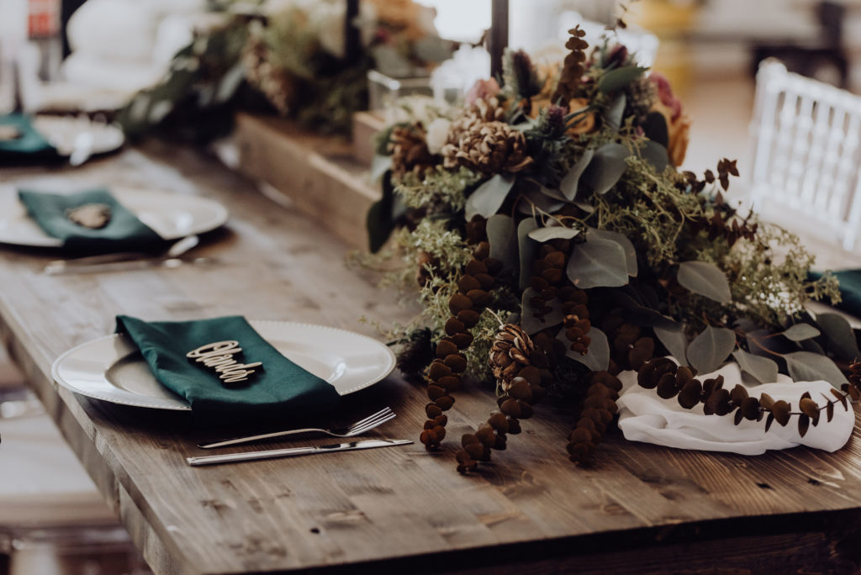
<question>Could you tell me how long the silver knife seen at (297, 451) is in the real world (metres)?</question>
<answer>0.19</answer>
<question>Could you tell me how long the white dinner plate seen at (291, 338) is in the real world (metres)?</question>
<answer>0.32</answer>
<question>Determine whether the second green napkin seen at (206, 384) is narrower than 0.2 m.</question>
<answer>Yes.</answer>
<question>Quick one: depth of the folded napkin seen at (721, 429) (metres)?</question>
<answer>1.33</answer>
